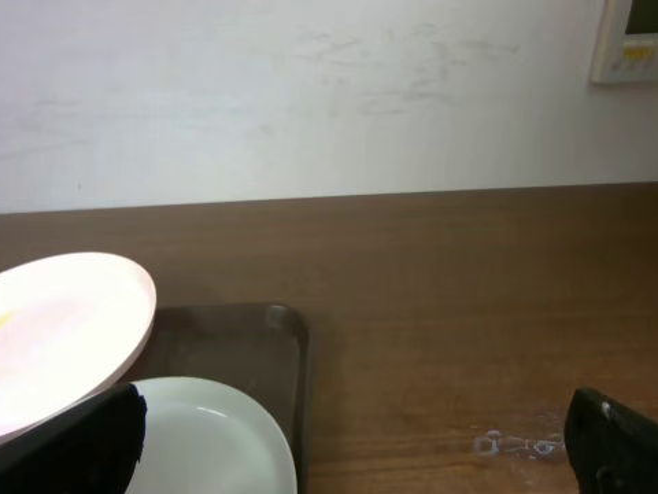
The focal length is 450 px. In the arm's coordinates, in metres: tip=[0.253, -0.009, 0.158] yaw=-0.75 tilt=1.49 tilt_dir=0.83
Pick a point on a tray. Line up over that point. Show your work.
Tray: pixel (262, 349)
Where the gripper would land: below the picture
Offset right in the picture ≈ -0.083 m
Offset up in the picture ≈ 0.205 m
Picture right, in the arm's axes = (cos(yaw), sin(yaw)) = (cos(-0.75), sin(-0.75)) = (0.732, -0.682)
Picture up, in the arm's axes = (-sin(yaw), cos(yaw)) = (0.682, 0.732)
Move = offset right * picture right + offset up * picture up = -0.083 * (0.732, -0.682) + 0.205 * (0.682, 0.732) = (0.079, 0.207) m
Goal = tip + move = (0.253, -0.009) + (0.079, 0.207) = (0.332, 0.198) m
Length of the move = sqrt(0.079^2 + 0.207^2) = 0.222 m
Lined up to begin with (within 0.02 m)? 0.222 >= 0.02, so no
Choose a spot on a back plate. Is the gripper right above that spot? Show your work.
Back plate: pixel (34, 345)
Where the gripper would land: below the picture
Offset right in the picture ≈ -0.277 m
Offset up in the picture ≈ 0.214 m
Picture right, in the arm's axes = (cos(yaw), sin(yaw)) = (cos(-0.75), sin(-0.75)) = (0.732, -0.682)
Picture up, in the arm's axes = (-sin(yaw), cos(yaw)) = (0.682, 0.732)
Move = offset right * picture right + offset up * picture up = -0.277 * (0.732, -0.682) + 0.214 * (0.682, 0.732) = (-0.057, 0.346) m
Goal = tip + move = (0.253, -0.009) + (-0.057, 0.346) = (0.196, 0.337) m
Length of the move = sqrt((-0.057)^2 + 0.346^2) = 0.351 m
Lined up (within 0.02 m)? 0.351 >= 0.02, so no
